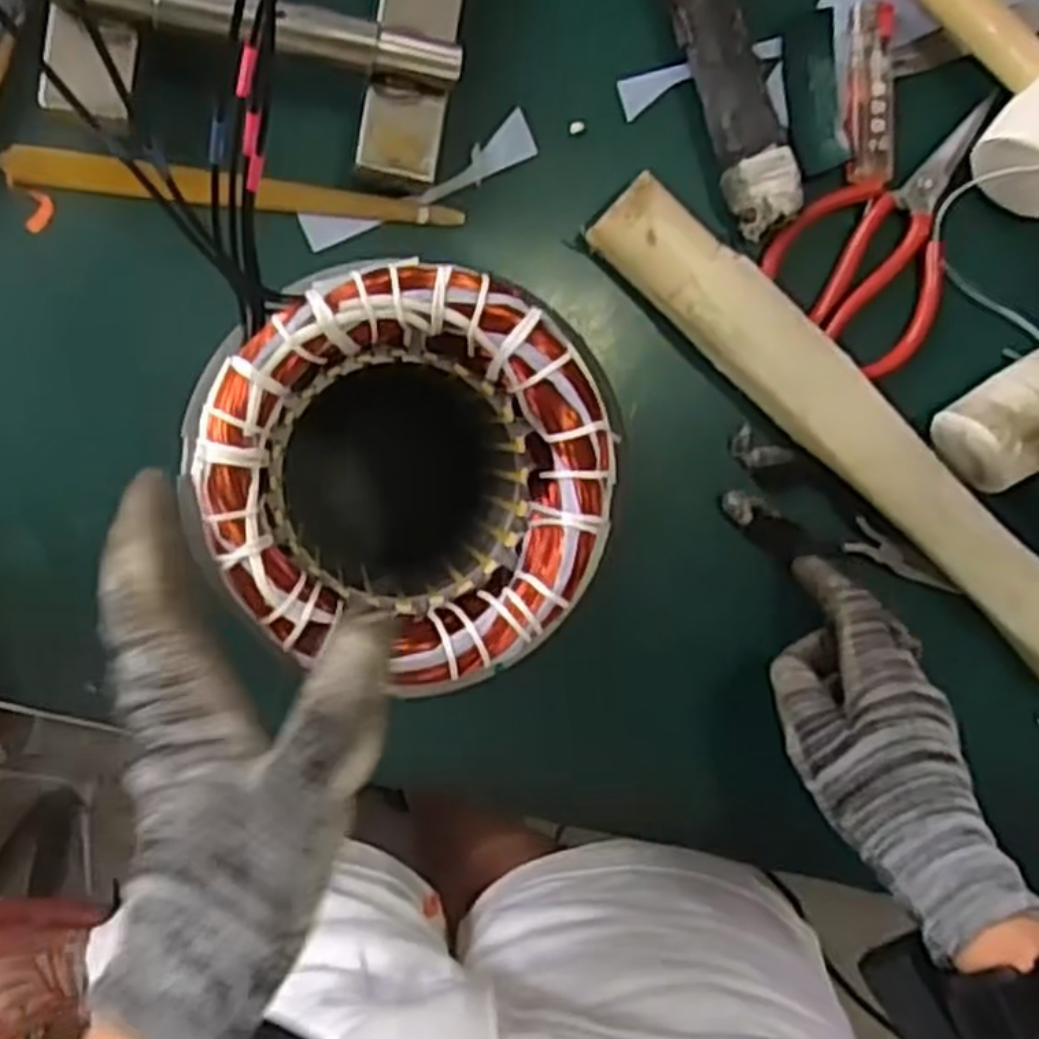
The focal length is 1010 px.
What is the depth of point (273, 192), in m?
0.474
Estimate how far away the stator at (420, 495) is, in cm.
39.3
